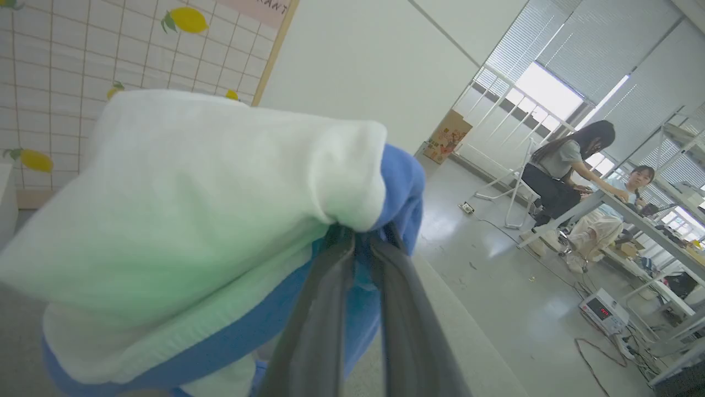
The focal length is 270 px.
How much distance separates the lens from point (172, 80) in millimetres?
628

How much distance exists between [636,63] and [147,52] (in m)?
4.829

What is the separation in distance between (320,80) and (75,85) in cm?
70.4

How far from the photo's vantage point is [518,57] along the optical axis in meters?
3.408

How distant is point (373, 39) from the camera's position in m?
1.005

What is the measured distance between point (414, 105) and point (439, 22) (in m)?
0.401

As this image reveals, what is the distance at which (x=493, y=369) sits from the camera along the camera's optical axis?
20.79 inches

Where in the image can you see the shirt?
(210, 193)

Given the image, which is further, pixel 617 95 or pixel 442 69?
pixel 617 95

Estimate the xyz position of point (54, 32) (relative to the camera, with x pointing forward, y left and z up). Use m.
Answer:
(0.470, 0.556, 0.292)

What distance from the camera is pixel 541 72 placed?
347.9 cm

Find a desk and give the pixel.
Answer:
[633, 215]

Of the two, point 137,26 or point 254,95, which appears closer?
point 137,26

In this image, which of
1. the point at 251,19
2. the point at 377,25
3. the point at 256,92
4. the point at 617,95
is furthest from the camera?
the point at 617,95

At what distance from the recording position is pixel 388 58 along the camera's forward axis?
1097mm

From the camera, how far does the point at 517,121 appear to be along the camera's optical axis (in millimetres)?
3696

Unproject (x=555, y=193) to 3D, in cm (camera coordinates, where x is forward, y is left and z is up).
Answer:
(254.0, -197.3, -4.8)

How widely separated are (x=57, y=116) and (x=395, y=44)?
41.45 inches

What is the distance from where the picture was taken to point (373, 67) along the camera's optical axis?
1097 mm
